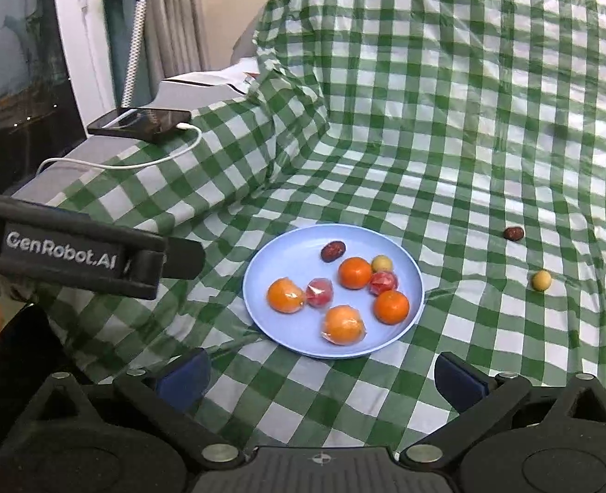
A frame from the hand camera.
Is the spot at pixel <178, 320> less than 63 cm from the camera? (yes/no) Yes
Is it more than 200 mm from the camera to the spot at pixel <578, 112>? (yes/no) Yes
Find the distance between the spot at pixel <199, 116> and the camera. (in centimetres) 45 cm
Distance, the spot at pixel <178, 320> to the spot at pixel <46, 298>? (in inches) 6 in
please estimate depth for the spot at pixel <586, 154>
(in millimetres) 468 mm
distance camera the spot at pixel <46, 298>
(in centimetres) 26 cm
